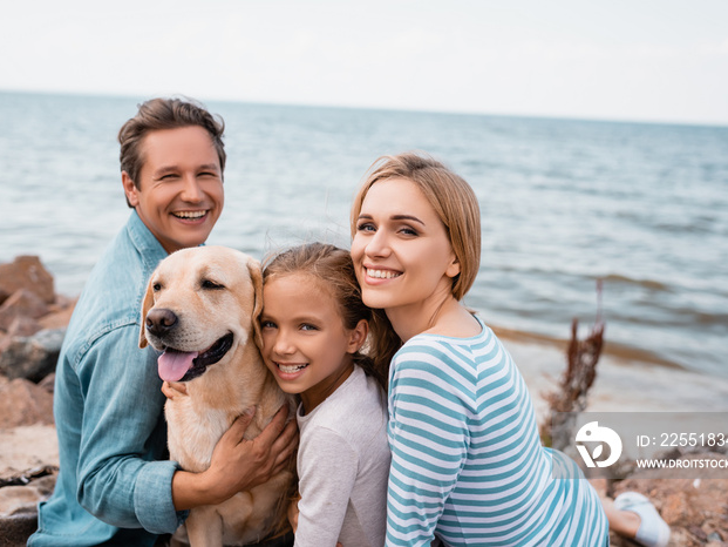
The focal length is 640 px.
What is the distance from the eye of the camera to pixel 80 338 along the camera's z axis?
280 centimetres

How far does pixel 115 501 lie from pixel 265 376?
0.79 m

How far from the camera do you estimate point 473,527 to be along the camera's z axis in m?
2.45

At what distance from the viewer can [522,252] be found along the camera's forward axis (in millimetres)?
14156

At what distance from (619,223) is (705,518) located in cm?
1554

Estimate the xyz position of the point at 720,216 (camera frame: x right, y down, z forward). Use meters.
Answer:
(11.17, -1.78, 19.92)

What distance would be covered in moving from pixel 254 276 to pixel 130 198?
1.10m

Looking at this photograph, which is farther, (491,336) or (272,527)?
(272,527)

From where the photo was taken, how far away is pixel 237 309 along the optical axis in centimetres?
274

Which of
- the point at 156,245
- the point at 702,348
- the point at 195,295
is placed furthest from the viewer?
the point at 702,348

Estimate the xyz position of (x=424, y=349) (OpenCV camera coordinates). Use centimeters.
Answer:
(21, 27, 223)

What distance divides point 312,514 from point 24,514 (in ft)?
5.80

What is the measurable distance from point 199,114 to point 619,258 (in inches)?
489

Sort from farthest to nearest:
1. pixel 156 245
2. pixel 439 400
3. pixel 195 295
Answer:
pixel 156 245, pixel 195 295, pixel 439 400

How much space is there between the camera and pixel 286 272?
2.76 metres

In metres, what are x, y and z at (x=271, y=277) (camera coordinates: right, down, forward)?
(-0.41, 0.02, 2.81)

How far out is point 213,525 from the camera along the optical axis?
2.87m

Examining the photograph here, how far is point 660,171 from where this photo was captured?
1347 inches

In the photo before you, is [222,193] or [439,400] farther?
[222,193]

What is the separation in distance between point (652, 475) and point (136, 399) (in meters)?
3.68

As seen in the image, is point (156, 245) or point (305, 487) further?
point (156, 245)

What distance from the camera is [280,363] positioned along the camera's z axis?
8.88ft

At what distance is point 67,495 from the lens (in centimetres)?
311
